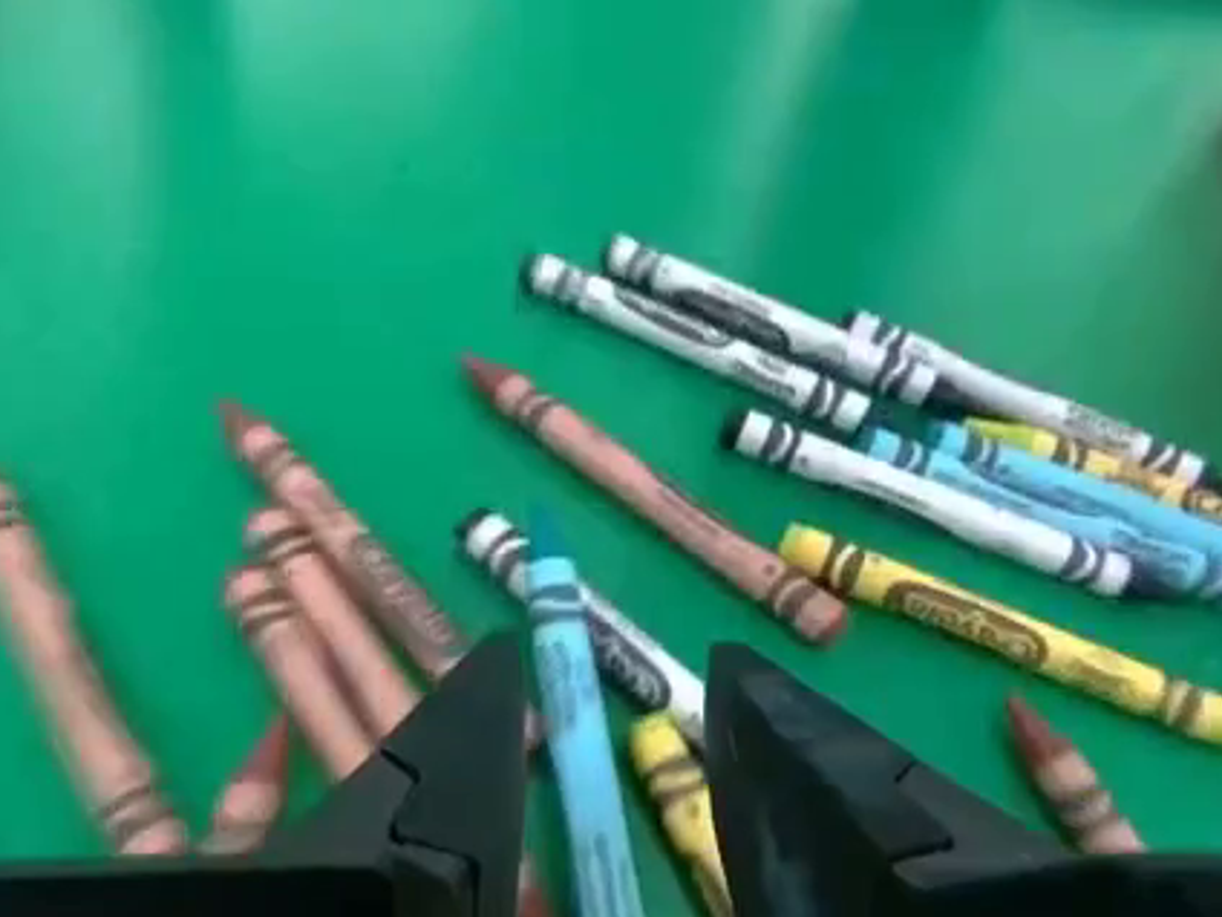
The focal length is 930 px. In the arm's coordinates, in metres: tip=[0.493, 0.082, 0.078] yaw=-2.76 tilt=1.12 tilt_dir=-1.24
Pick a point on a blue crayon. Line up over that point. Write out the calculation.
Blue crayon: pixel (577, 777)
Spot straight below the gripper: (575, 814)
Error right in the picture: about 0.001 m
Error up in the picture: about 0.005 m
Picture right, in the arm's axes = (cos(yaw), sin(yaw)) = (cos(-2.76), sin(-2.76)) = (-0.928, -0.372)
Picture up, in the arm's axes = (-sin(yaw), cos(yaw)) = (0.372, -0.928)
Move = error right * picture right + error up * picture up = 0.001 * (-0.928, -0.372) + 0.005 * (0.372, -0.928) = (0.001, -0.005) m
Goal = tip + move = (0.493, 0.082) + (0.001, -0.005) = (0.494, 0.077) m
Length of the move = sqrt(0.001^2 + (-0.005)^2) = 0.005 m
Already lined up (within 0.02 m)? 0.005 < 0.02, so yes
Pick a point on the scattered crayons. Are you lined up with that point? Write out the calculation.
Scattered crayons: pixel (897, 494)
Spot straight below the gripper: (575, 814)
Error right in the picture: about 0.066 m
Error up in the picture: about 0.067 m
Picture right, in the arm's axes = (cos(yaw), sin(yaw)) = (cos(-2.76), sin(-2.76)) = (-0.928, -0.372)
Picture up, in the arm's axes = (-sin(yaw), cos(yaw)) = (0.372, -0.928)
Move = error right * picture right + error up * picture up = 0.066 * (-0.928, -0.372) + 0.067 * (0.372, -0.928) = (-0.036, -0.087) m
Goal = tip + move = (0.493, 0.082) + (-0.036, -0.087) = (0.457, -0.005) m
Length of the move = sqrt((-0.036)^2 + (-0.087)^2) = 0.094 m
Lined up (within 0.02 m)? 0.094 >= 0.02, so no
